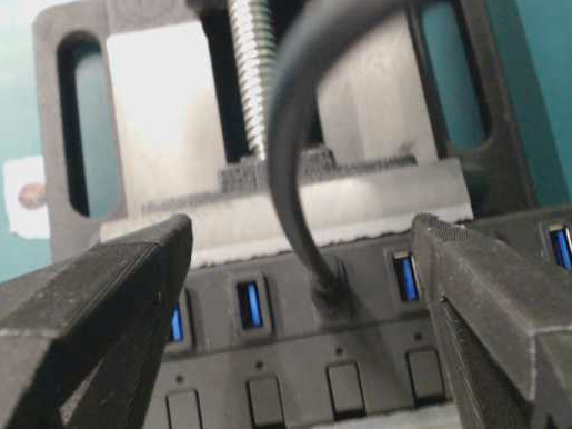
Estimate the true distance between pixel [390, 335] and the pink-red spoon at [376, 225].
not found
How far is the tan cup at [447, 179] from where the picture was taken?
not in view
I want to know how far the fixed hub at [323, 371] is from pixel [322, 323].
~1.2 cm
